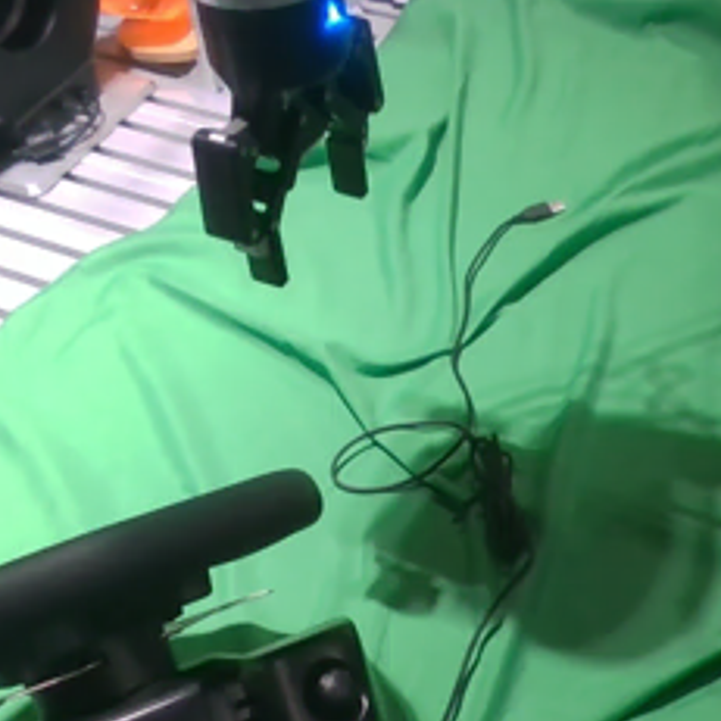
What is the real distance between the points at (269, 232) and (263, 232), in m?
0.003
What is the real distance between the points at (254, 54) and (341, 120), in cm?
9.2
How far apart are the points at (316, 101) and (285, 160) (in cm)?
4.3
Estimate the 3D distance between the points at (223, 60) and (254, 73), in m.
0.019
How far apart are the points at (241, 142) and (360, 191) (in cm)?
14.3
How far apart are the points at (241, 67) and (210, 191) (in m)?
0.065
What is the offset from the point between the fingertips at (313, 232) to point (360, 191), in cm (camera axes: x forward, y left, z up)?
2.0, -2.5, 2.9
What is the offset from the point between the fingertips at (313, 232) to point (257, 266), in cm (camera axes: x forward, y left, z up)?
-4.1, 2.6, -2.8
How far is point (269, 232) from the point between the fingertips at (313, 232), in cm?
6.8
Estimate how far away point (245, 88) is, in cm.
73.3
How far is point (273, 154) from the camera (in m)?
0.766
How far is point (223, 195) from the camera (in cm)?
74.5
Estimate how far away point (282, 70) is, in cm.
72.2
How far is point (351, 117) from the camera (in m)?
0.805
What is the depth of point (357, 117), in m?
0.812
